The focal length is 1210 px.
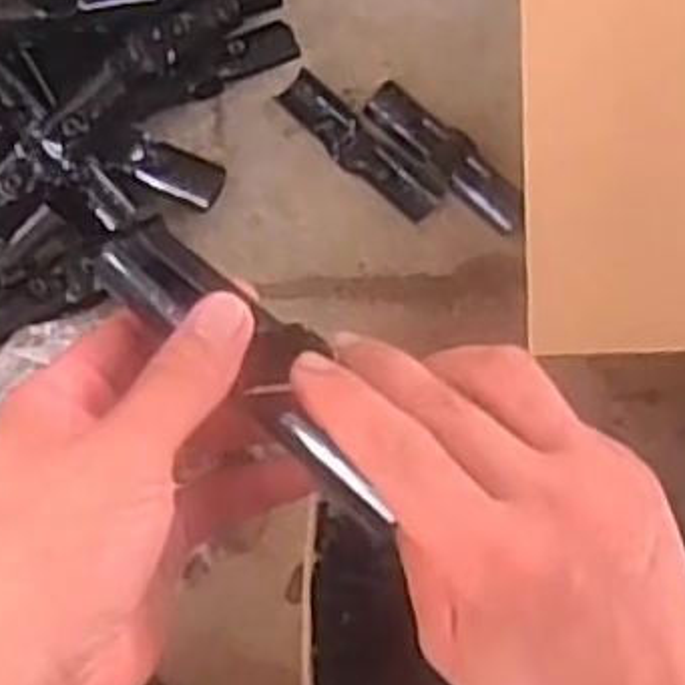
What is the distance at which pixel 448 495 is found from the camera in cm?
34.1

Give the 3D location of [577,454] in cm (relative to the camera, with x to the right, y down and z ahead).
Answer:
(6.9, 3.3, 35.6)

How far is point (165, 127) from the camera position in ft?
2.676

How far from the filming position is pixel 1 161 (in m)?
0.746

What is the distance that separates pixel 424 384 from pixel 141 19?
1.648 ft

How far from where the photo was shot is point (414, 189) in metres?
0.801

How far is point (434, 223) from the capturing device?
798 mm

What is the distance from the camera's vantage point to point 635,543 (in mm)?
347

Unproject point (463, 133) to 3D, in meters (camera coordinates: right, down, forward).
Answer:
(0.081, -0.140, 0.808)

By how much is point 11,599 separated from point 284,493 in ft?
0.382

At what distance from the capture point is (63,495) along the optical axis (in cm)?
33.4

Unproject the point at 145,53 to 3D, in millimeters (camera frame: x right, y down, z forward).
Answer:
(-129, -190, 785)

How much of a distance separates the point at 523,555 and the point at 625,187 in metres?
0.402

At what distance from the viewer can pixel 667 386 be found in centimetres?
77.8

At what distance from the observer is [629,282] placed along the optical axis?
66.7 cm

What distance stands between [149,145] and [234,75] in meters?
0.077

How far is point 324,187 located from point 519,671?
1.672 feet

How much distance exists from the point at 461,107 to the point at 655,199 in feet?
0.658
